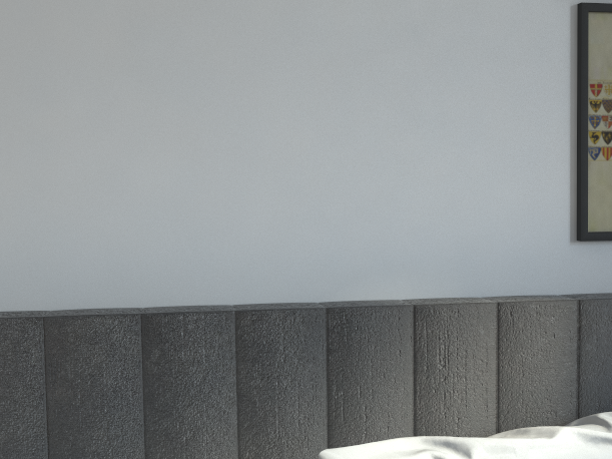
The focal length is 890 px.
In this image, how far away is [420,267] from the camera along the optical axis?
1843 millimetres

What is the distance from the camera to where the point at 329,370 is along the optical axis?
166cm

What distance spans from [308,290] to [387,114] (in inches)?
15.5

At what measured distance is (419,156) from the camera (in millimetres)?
1837

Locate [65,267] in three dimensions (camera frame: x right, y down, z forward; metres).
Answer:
(-0.47, 0.07, 1.74)

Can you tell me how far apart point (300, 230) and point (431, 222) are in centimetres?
27

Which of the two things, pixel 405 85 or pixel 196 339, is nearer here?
pixel 196 339

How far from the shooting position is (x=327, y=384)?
166cm

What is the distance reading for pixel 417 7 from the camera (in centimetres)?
183

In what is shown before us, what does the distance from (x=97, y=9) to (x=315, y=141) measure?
0.49m

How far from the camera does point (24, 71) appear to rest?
172 cm

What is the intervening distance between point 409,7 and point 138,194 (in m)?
0.67

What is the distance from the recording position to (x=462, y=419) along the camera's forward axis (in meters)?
1.69

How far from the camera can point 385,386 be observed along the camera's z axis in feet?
5.47

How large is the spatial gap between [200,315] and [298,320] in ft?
0.59

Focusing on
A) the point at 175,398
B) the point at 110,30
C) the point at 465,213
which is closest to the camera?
the point at 175,398

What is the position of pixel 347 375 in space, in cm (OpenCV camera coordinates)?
(8, 27, 166)

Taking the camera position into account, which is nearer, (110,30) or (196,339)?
(196,339)

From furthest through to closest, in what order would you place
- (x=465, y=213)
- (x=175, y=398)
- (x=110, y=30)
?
(x=465, y=213)
(x=110, y=30)
(x=175, y=398)

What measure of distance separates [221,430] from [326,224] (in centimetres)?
46

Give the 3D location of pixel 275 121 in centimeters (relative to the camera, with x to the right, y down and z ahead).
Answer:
(-6, -22, 179)

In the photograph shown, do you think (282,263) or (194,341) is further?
(282,263)

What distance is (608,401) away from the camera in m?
1.74
